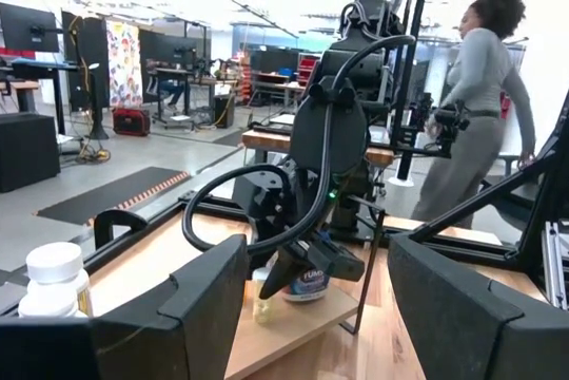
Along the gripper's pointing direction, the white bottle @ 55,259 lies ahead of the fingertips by 7.1 in.
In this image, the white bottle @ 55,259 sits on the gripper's left.
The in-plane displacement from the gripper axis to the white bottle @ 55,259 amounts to 9.2 in left and 4.4 in down.
